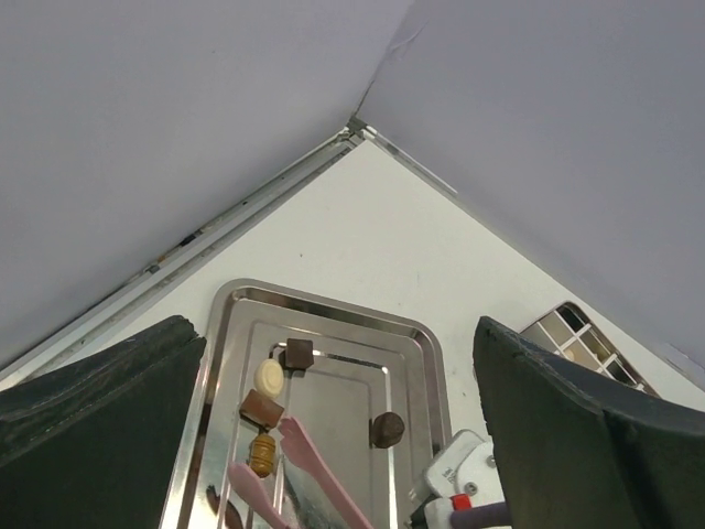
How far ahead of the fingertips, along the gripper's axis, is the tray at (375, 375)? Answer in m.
0.153 metres

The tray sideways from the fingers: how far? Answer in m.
0.033 metres right

